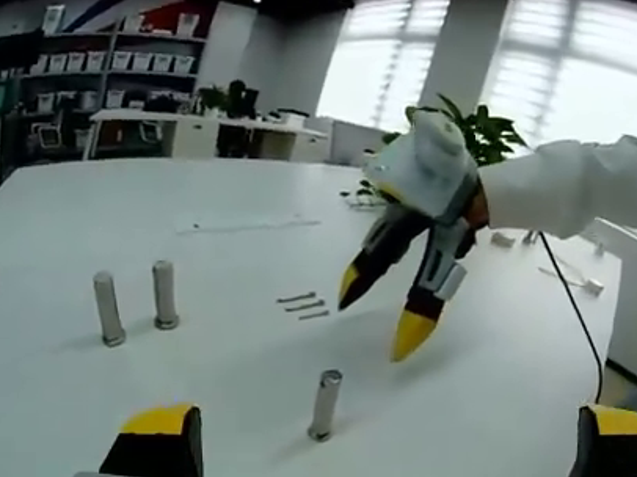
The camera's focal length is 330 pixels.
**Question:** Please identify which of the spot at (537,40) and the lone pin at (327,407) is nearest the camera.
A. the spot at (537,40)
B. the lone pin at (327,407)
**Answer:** B

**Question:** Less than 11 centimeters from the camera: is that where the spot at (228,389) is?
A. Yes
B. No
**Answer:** B

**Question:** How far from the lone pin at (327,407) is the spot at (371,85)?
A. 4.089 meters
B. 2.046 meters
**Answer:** A

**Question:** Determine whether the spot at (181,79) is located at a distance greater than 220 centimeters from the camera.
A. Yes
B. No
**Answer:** A

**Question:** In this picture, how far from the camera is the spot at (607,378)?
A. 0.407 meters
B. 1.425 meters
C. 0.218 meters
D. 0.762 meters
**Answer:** B

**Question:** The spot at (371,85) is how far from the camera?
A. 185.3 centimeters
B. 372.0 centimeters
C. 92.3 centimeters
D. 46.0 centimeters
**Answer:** B

